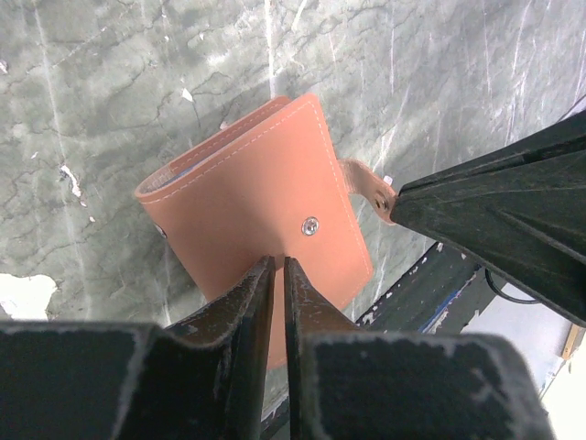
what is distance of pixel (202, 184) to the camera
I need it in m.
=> 0.122 m.
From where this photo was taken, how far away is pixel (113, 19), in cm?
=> 10.9 cm.
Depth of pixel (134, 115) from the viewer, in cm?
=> 12.0 cm.
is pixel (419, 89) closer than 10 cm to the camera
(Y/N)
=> N.
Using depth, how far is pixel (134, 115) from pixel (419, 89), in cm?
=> 15.8 cm.
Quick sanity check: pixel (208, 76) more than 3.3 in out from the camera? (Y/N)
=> Y.
